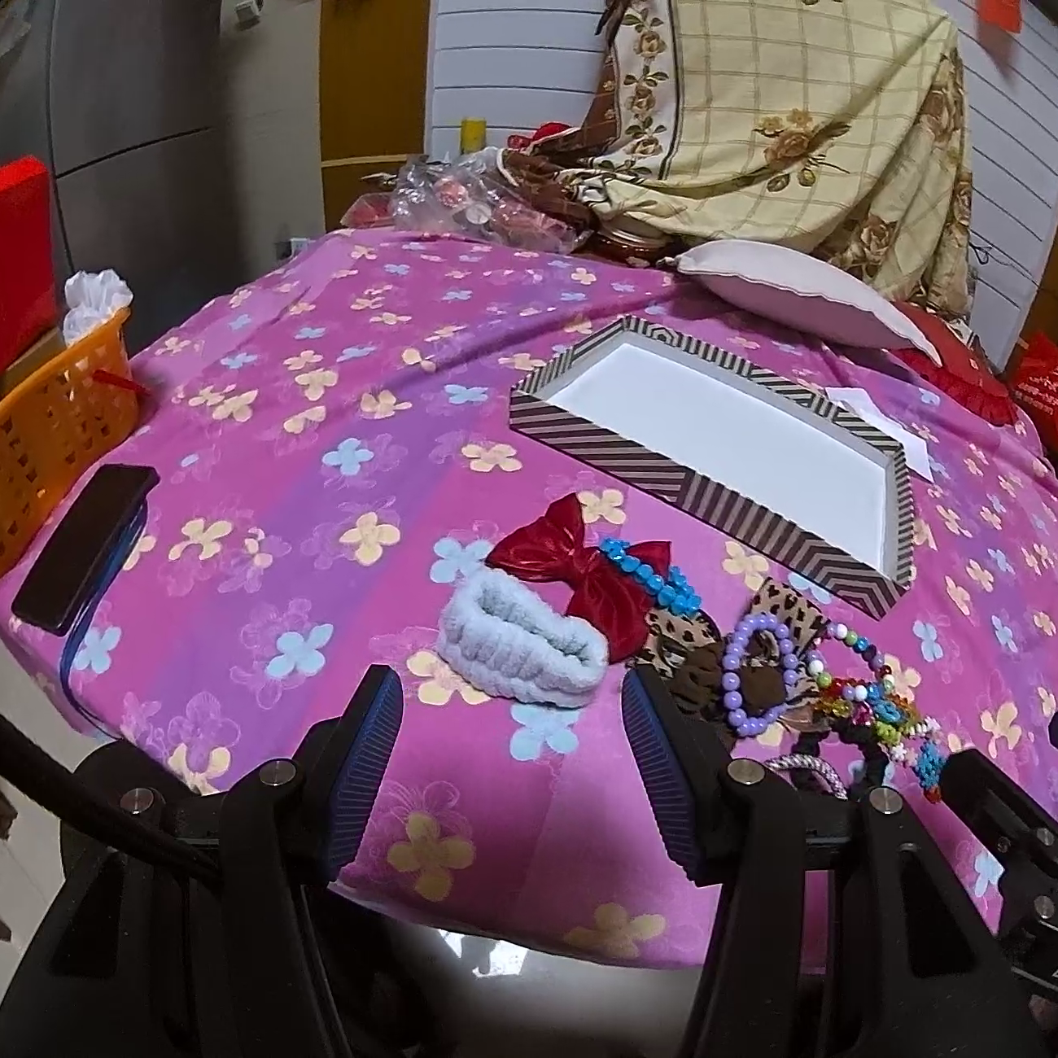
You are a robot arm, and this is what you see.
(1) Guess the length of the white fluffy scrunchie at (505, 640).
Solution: 78 millimeters
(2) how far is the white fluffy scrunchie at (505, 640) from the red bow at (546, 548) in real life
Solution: 90 millimeters
